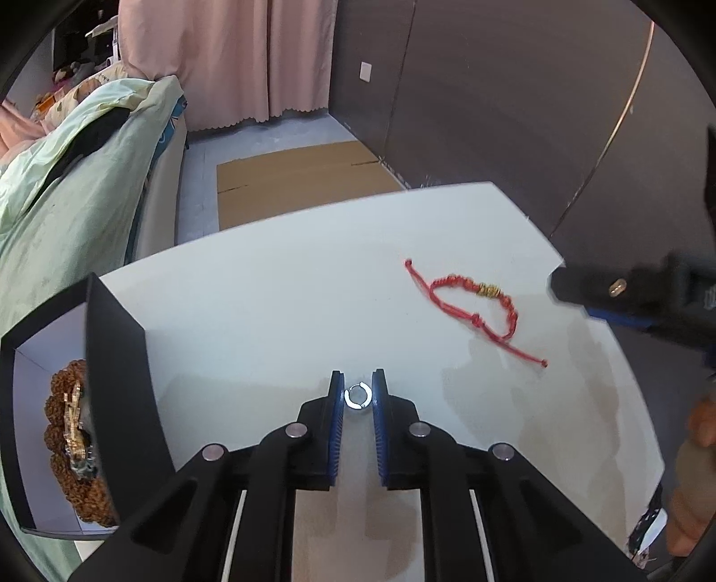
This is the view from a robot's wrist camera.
<question>How far does the point at (236, 368) lie from the point of view of this shot? No need to be exact. Answer in a sentence.</question>
<answer>It's roughly 13 centimetres from the lens.</answer>
<question>What is the distance between the camera and the point at (477, 148)? No need to be exact. Tell me briefly.</question>
<answer>Estimated at 62 centimetres.</answer>
<question>How far into the scene is the point at (186, 223), counting from the camera? No need to be exact. Tell me briefly.</question>
<answer>Roughly 80 centimetres.</answer>
